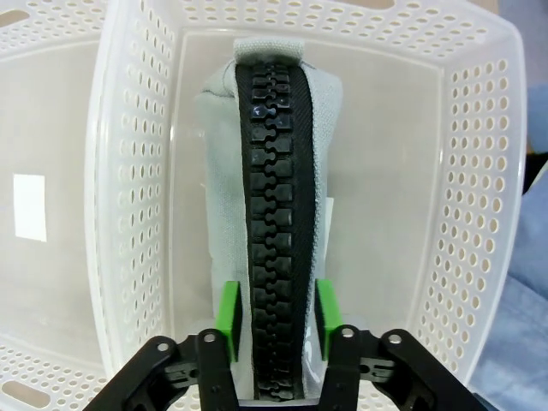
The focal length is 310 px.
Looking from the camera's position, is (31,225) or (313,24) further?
(31,225)

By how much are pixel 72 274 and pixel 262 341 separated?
0.174 metres

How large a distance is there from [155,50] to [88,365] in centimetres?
24.6

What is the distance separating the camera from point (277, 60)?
4.60 inches

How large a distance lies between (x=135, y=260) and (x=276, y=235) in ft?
0.310

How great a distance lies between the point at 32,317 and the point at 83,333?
5.6cm

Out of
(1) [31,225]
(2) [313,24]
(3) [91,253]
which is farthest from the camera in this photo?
(1) [31,225]

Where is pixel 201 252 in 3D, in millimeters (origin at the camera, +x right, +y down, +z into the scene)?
(-48, 27, 201)

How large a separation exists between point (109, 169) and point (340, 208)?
0.463 feet

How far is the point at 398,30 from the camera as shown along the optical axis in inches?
6.19

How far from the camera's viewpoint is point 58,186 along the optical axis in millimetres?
186

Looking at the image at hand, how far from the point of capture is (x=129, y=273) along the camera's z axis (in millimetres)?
146

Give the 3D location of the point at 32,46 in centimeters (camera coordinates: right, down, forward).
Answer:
(-18.5, -12.6, 16.0)

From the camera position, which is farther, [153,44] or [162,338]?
[153,44]

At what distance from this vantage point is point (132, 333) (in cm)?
14.9

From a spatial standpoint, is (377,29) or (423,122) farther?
(423,122)

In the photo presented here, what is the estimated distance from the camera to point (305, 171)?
10.0 cm

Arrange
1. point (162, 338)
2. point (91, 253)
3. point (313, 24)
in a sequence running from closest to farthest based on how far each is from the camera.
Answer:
1. point (162, 338)
2. point (91, 253)
3. point (313, 24)

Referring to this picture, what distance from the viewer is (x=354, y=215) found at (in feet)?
0.666

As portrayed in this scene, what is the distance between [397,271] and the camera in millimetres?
211

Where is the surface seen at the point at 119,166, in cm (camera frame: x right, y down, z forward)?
(-7.1, -2.0, 13.0)

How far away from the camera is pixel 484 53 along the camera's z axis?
0.143 meters

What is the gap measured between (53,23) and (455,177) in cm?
28.6
